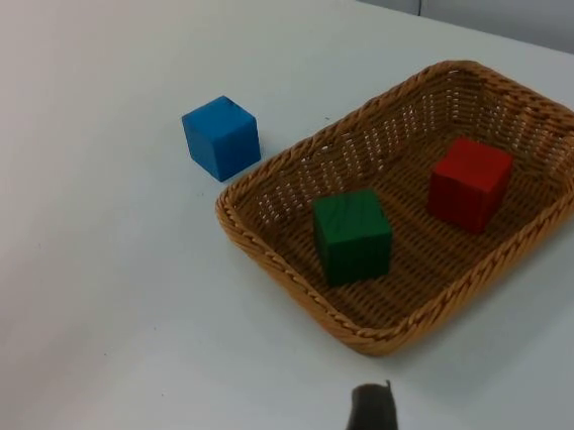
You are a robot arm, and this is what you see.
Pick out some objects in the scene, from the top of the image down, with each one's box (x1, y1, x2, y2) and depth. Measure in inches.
blue cube: [182, 96, 261, 181]; 21.5 in
red cube: [427, 137, 512, 233]; 18.8 in
green cube: [313, 190, 393, 287]; 17.5 in

